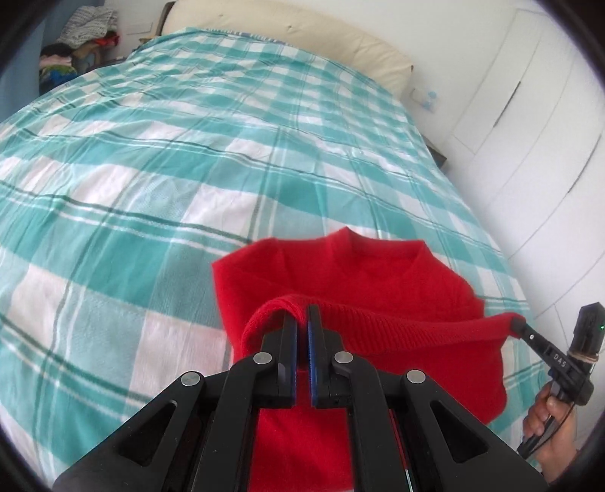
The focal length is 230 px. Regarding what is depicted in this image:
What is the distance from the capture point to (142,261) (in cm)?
18.5

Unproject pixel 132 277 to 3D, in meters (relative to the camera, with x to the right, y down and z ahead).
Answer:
(-0.152, 0.024, 0.172)

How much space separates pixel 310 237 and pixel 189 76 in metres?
0.819

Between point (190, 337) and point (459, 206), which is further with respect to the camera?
point (459, 206)

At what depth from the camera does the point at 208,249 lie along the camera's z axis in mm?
217

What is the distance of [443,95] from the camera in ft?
4.113

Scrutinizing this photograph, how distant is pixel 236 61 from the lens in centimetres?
80.9

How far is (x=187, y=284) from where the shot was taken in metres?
0.193

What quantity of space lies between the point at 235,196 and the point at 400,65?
1.515 metres

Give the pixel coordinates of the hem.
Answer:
[397, 322]

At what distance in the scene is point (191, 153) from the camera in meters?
0.305

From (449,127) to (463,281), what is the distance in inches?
73.29

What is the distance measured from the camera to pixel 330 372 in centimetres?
7.2

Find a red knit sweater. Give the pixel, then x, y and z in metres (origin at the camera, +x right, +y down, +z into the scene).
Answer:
(340,273), at (0.046, 0.025, 0.259)

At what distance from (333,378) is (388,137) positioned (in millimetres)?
954

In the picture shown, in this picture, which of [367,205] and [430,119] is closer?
[367,205]

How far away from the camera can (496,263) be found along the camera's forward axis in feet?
1.438

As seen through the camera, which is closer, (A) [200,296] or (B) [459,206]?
(A) [200,296]

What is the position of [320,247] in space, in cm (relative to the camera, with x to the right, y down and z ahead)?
(2.4, -0.4, 26.8)
